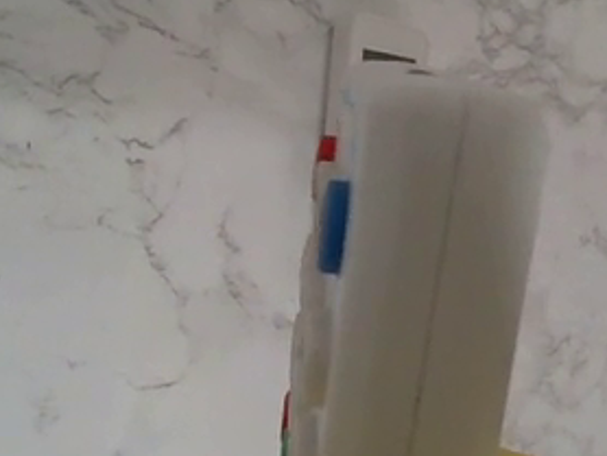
**Find the depth of the point at (140, 341).
(A) 12.7in
(B) 5.9in**
A

**Find the depth of the point at (153, 156).
(A) 12.5in
(B) 7.7in**
A

**Find the depth of the point at (105, 313).
(A) 8.7in
(B) 4.3in
(C) 12.2in
(D) 6.1in**
C

